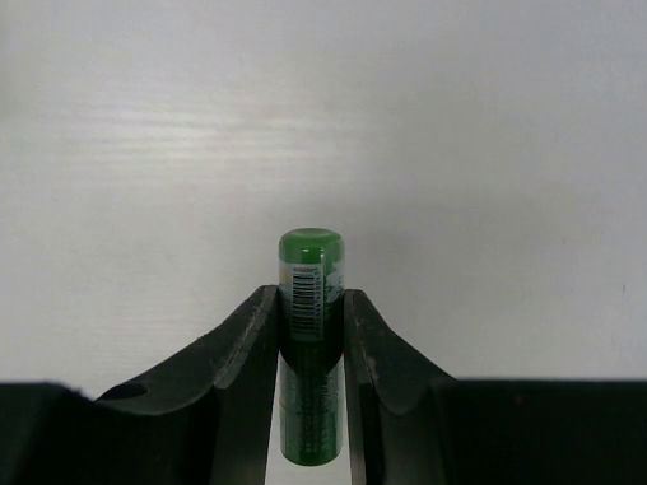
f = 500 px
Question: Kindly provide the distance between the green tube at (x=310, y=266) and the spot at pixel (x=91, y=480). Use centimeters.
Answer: Approximately 9.1 cm

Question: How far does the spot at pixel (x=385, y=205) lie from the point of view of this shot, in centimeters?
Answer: Approximately 24.7 cm

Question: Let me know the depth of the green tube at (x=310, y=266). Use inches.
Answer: Approximately 5.1 in

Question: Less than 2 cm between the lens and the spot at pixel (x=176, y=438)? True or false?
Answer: False

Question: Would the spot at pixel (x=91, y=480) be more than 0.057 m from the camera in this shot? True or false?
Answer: False

